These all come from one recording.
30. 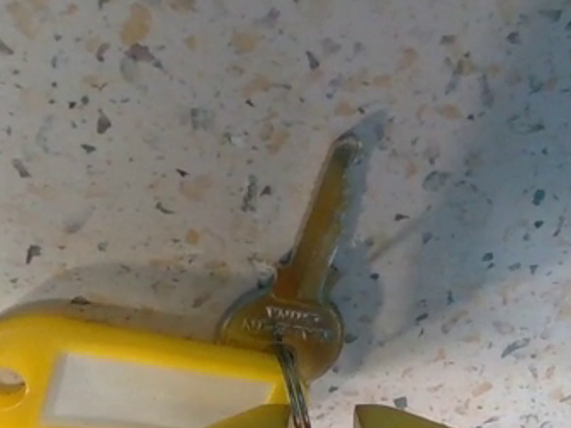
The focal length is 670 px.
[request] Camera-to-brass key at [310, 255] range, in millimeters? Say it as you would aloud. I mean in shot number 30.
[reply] Ninety-one millimetres.
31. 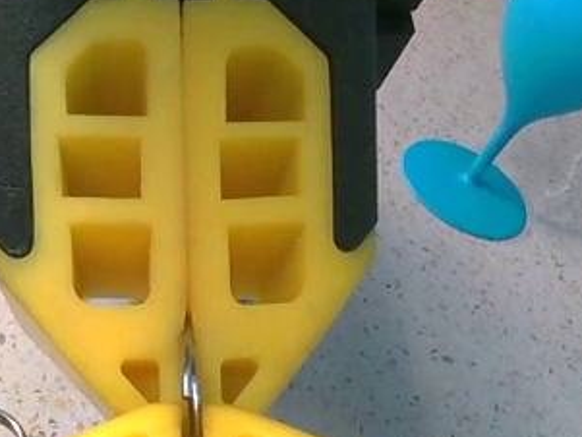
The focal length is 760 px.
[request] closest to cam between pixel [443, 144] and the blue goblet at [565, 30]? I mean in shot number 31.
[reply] The blue goblet at [565, 30].
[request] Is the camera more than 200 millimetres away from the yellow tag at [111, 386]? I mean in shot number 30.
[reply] No.
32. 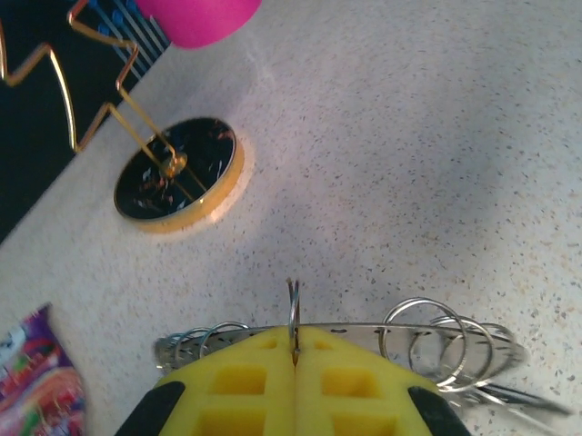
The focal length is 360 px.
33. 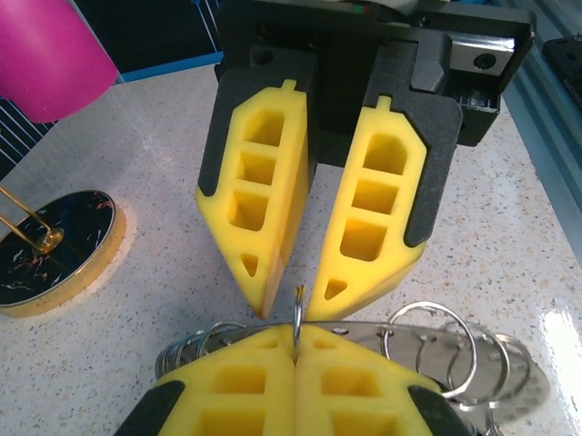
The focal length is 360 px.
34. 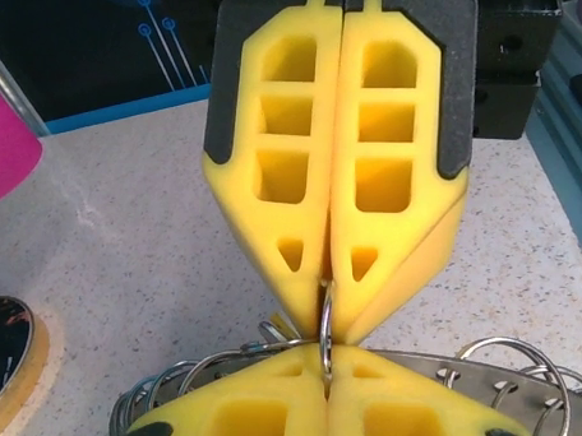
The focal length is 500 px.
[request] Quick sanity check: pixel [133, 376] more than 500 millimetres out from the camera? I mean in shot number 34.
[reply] No.
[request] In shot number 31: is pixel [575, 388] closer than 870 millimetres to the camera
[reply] Yes.
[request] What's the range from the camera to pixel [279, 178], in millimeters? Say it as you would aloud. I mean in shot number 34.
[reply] Ninety-nine millimetres.
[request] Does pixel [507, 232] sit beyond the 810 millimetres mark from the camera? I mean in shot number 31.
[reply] No.
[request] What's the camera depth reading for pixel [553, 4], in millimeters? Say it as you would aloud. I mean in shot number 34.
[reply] One hundred fifteen millimetres.
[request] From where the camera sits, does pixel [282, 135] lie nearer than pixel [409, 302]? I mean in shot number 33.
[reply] Yes.
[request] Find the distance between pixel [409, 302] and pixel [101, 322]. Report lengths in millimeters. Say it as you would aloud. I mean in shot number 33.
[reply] Two hundred sixty millimetres.
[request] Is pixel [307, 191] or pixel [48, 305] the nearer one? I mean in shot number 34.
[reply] Pixel [307, 191].
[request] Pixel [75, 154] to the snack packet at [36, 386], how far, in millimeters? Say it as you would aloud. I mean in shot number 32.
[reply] Three hundred fifty-two millimetres.
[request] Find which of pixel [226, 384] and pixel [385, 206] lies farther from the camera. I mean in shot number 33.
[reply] Pixel [385, 206].
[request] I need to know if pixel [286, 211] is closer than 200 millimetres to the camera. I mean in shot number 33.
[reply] Yes.
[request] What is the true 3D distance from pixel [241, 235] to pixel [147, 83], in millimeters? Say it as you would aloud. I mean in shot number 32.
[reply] Three hundred ninety-two millimetres.
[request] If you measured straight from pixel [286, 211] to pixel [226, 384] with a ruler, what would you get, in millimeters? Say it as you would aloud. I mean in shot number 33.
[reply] Forty-six millimetres.
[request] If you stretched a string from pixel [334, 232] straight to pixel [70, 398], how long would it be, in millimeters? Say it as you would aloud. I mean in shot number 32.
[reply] Two hundred forty-seven millimetres.
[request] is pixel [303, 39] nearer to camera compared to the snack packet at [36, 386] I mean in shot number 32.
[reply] No.
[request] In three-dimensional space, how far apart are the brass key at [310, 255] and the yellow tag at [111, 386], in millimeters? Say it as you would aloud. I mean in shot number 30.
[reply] Thirty-three millimetres.
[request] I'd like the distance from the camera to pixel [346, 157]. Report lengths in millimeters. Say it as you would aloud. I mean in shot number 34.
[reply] Ninety millimetres.
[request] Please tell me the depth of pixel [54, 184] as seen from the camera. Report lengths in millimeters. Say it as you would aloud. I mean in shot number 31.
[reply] Ninety-three millimetres.
